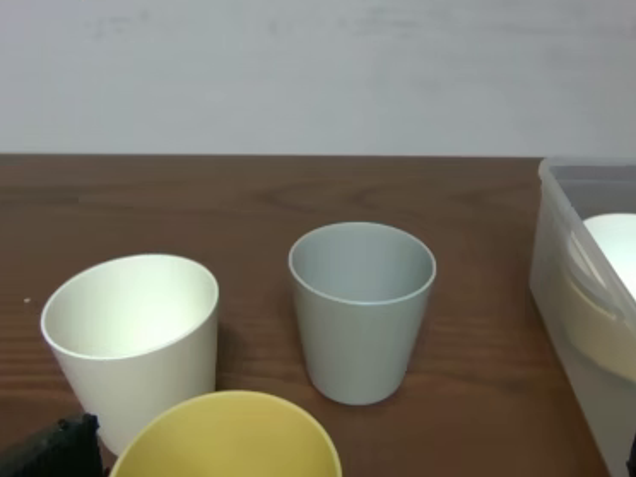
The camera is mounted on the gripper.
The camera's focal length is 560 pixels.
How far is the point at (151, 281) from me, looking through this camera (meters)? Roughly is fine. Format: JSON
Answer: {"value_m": 0.30}
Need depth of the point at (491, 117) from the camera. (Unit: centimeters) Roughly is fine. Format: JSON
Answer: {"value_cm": 57}
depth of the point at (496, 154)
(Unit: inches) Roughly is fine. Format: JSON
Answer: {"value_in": 24}
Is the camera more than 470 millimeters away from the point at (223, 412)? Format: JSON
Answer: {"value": false}
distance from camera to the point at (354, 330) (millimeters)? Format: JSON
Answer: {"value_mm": 270}
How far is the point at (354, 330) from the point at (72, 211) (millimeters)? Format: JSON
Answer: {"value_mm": 335}
